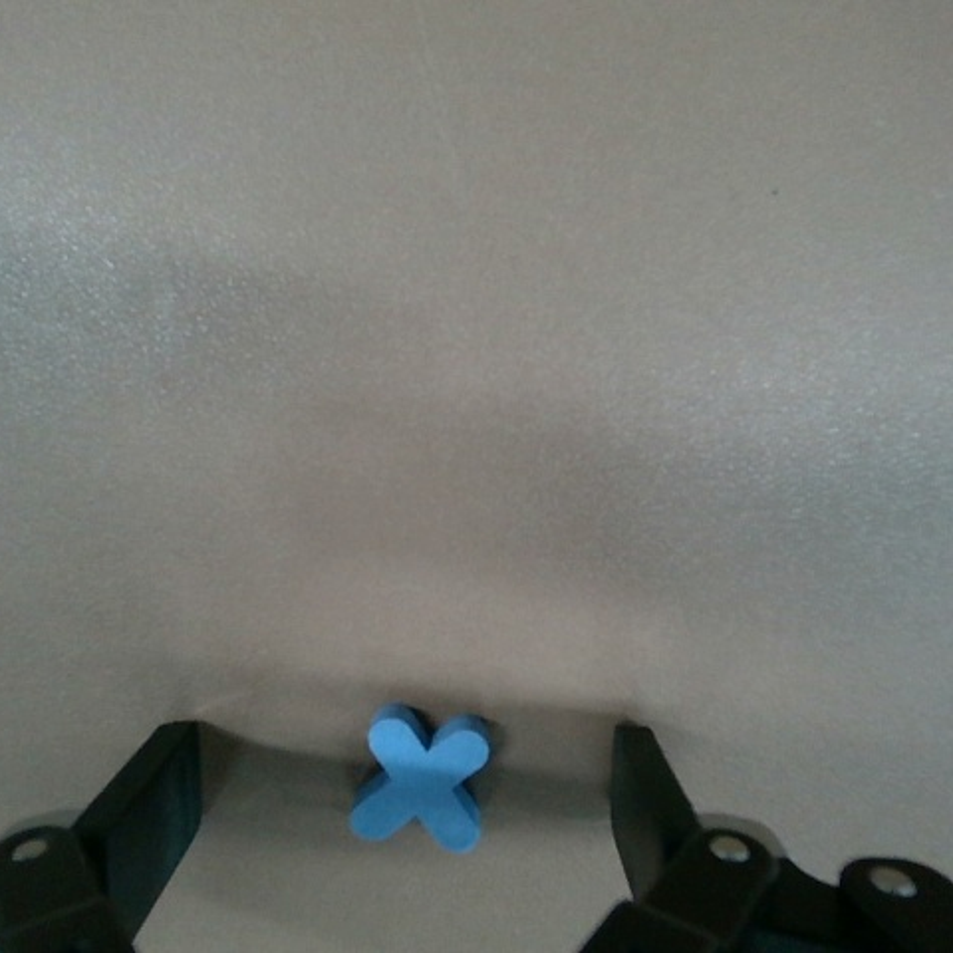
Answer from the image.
* **side shift to align with the pale blue cross-shaped letter:** Right 0.2 in.
* **the pale blue cross-shaped letter vertical displacement from gripper boresight, wrist camera:** Up 0.4 in.
